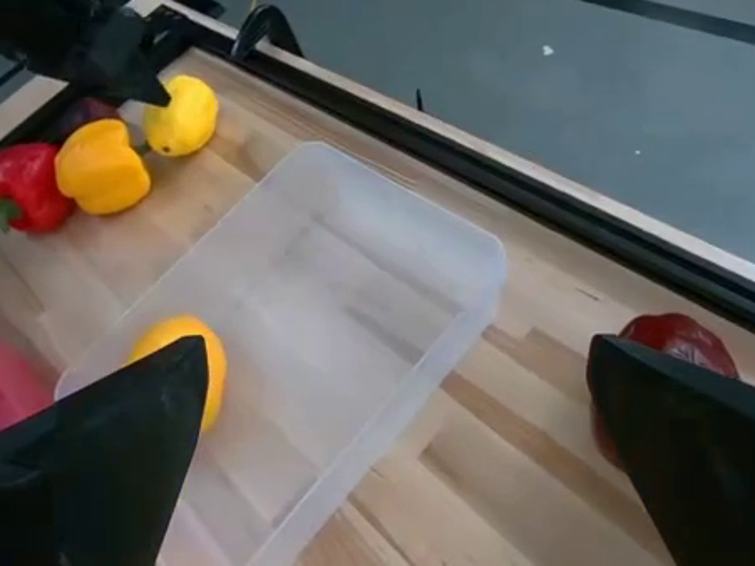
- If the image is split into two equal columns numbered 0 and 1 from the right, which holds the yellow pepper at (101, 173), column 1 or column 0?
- column 1
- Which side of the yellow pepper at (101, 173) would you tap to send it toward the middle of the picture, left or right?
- left
